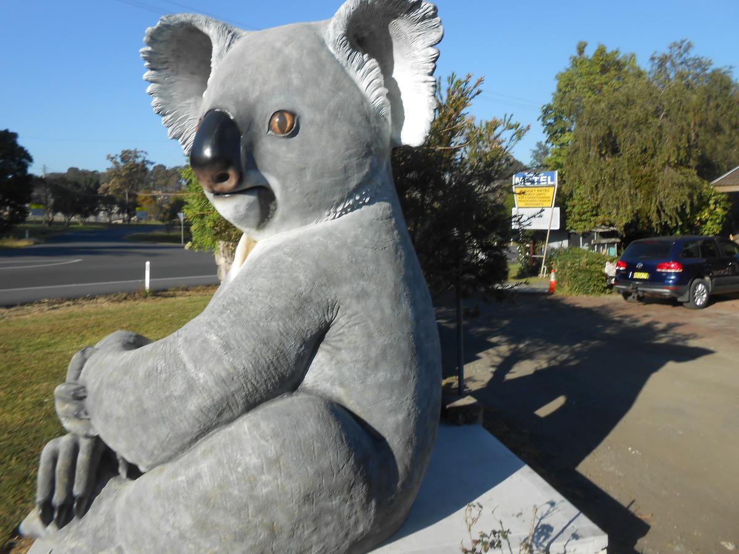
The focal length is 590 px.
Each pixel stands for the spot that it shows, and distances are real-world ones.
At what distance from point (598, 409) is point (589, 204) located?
1497 cm

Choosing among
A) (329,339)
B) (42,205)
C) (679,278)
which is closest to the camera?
(329,339)

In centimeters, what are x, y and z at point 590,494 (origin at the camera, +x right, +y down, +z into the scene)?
(155, 152, 411)

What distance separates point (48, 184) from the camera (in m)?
54.7

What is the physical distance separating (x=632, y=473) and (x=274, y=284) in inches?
146

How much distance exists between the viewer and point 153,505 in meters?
1.89

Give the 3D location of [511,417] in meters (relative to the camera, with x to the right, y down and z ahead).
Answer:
(1.39, 1.37, 5.73)

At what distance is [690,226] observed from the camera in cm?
1892

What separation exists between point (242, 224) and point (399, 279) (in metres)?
0.61

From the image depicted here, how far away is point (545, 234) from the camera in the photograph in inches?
888

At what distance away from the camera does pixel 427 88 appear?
222cm

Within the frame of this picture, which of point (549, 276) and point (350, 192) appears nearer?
point (350, 192)

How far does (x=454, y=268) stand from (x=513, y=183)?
3.08ft

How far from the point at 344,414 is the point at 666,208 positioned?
1804 centimetres

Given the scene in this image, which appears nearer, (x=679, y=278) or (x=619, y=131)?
(x=679, y=278)

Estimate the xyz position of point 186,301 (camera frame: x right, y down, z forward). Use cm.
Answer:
(-370, 49, 1185)

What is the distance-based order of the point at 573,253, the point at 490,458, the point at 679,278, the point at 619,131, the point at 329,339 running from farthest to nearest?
the point at 619,131
the point at 573,253
the point at 679,278
the point at 490,458
the point at 329,339

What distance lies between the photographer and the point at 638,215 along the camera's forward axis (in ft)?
60.8

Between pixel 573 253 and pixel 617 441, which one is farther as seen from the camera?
pixel 573 253

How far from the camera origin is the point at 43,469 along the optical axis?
7.07 feet

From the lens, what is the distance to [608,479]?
14.3ft

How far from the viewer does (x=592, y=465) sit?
4613mm

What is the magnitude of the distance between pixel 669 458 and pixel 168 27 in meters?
4.68
